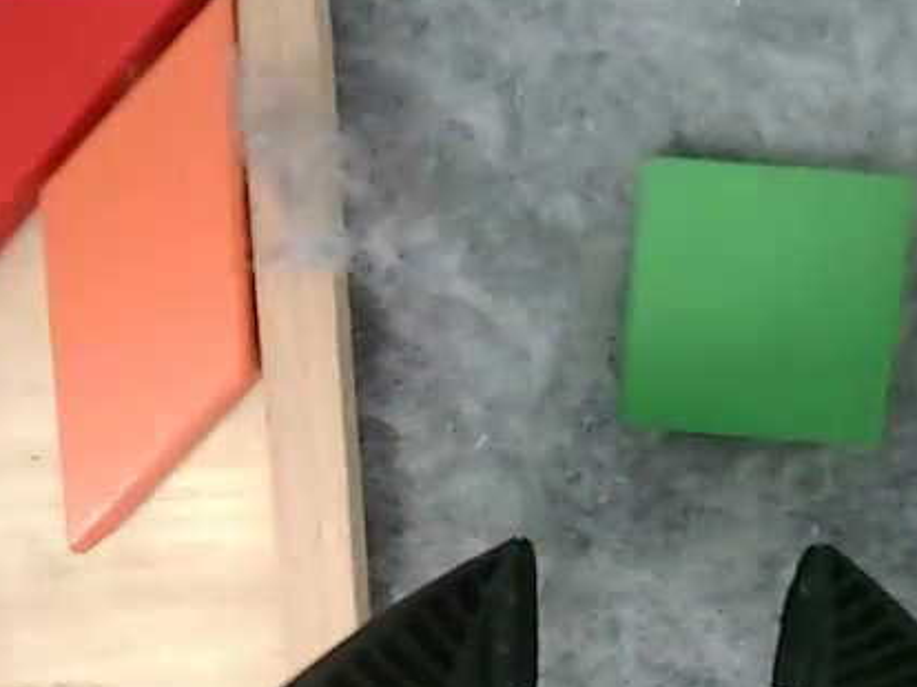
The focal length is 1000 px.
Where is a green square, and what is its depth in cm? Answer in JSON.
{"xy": [769, 269], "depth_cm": 13.8}
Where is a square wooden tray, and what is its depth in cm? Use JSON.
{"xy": [52, 681], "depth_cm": 15.5}
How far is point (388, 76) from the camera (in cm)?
14.3
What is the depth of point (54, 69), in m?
0.14
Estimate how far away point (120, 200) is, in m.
0.14
